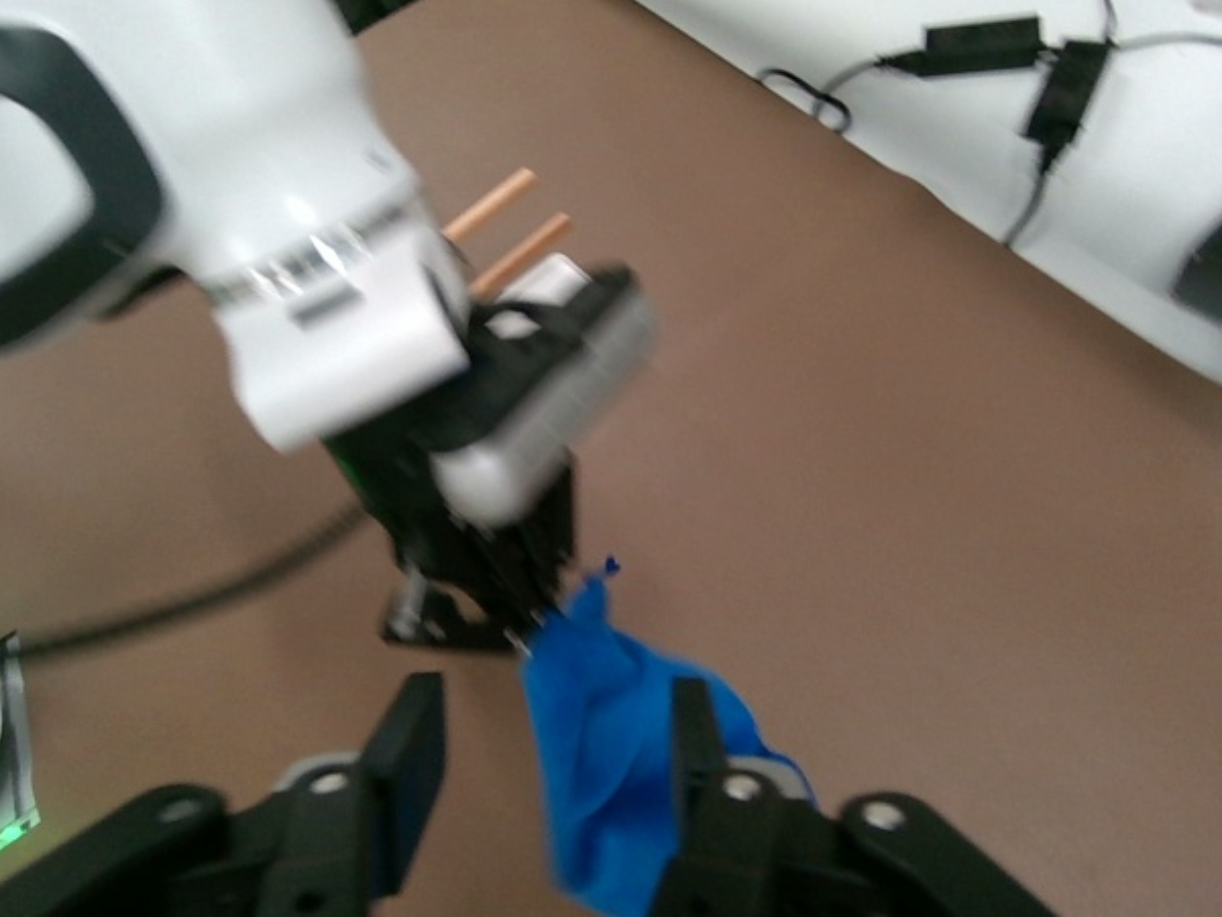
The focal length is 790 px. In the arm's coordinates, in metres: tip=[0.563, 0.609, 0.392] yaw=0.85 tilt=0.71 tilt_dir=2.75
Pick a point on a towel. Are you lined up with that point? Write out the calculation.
Towel: pixel (609, 752)
Spot straight below the gripper: (761, 844)
Gap right in the image ~ -0.020 m
Gap up in the image ~ 0.013 m
Image right, in the arm's axes = (cos(yaw), sin(yaw)) = (cos(0.85), sin(0.85)) = (0.660, 0.751)
Image up, in the arm's axes = (-sin(yaw), cos(yaw)) = (-0.751, 0.660)
Move = gap right * image right + gap up * image up = -0.020 * (0.660, 0.751) + 0.013 * (-0.751, 0.660) = (-0.023, -0.006) m
New position = tip + move = (0.563, 0.609) + (-0.023, -0.006) = (0.540, 0.603) m
Distance to move = sqrt((-0.023)**2 + (-0.006)**2) = 0.024 m
Lined up (within 0.02 m)? 0.024 >= 0.02, so no
